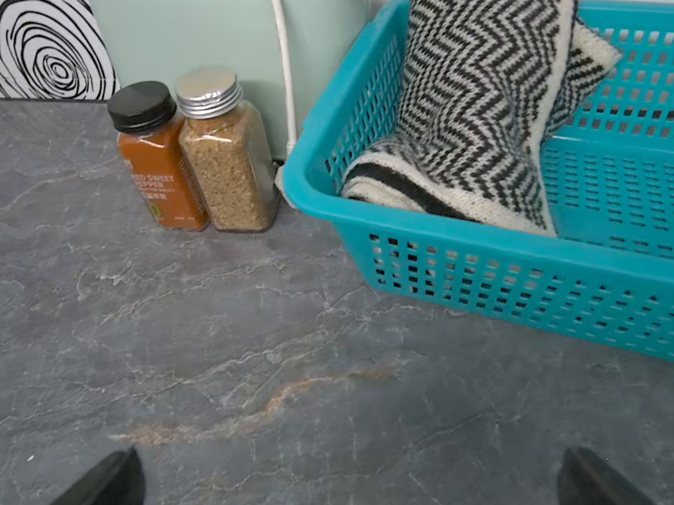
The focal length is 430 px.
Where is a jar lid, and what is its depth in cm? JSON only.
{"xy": [207, 87], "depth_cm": 28.1}
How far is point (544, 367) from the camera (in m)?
0.26
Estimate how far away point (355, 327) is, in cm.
29.2
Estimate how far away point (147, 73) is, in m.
0.36
